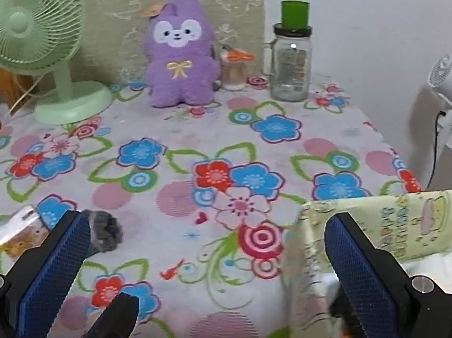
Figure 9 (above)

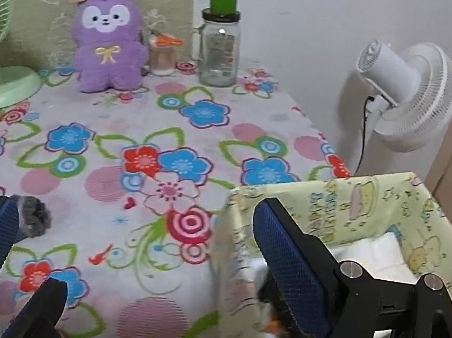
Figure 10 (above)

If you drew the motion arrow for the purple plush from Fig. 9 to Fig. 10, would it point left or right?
Left.

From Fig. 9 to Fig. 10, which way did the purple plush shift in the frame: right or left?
Left.

